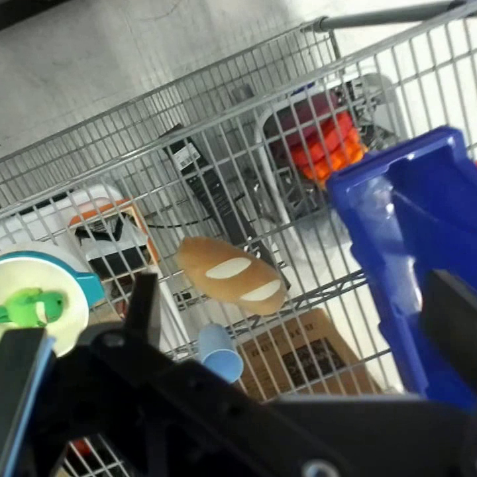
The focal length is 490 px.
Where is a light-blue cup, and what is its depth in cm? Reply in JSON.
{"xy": [216, 341], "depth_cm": 55.7}
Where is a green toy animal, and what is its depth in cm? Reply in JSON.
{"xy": [31, 307], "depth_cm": 52.6}
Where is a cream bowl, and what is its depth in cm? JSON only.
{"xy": [10, 272], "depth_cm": 51.5}
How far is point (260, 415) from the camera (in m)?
0.08
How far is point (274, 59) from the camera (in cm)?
108.8
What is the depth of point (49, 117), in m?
1.15
